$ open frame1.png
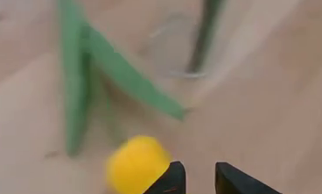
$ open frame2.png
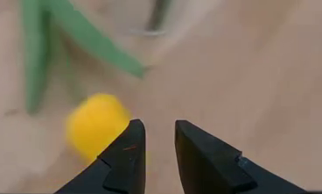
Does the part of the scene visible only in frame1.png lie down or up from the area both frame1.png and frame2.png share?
up
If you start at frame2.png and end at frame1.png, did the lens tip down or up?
up
